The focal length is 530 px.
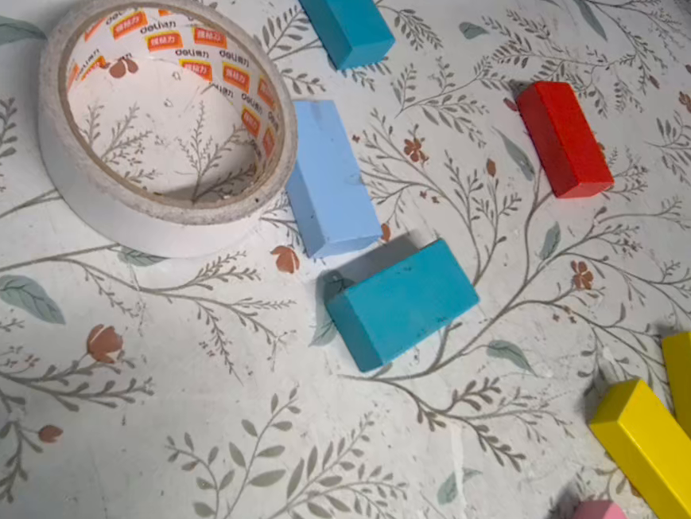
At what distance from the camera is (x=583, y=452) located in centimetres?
25.6

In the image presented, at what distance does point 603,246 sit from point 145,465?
0.869 ft

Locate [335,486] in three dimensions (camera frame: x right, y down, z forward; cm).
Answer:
(-0.5, 7.4, 18.5)

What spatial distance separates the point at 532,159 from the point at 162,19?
0.209 metres

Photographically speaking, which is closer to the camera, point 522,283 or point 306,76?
point 306,76

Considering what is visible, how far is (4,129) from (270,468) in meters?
0.142

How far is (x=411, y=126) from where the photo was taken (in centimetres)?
27.9

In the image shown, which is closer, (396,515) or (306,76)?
(396,515)

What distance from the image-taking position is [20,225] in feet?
0.523

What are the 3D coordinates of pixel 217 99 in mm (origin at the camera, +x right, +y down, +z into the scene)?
(-56, -63, 223)

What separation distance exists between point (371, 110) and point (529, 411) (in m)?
0.146

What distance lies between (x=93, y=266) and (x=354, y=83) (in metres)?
0.157

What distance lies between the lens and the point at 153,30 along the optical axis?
201 mm

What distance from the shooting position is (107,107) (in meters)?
0.193

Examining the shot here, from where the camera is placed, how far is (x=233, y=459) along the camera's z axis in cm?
16.9

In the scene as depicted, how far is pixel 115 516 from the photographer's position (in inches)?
5.66

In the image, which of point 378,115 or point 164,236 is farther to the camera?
point 378,115

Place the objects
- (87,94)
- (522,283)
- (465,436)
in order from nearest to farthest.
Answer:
1. (87,94)
2. (465,436)
3. (522,283)

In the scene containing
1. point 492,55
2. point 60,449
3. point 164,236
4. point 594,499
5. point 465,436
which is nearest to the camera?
point 60,449

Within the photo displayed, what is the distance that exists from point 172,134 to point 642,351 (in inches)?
10.00

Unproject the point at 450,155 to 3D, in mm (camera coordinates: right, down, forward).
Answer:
(48, -48, 286)

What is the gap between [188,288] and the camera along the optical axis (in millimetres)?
183

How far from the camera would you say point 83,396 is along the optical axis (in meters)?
0.151
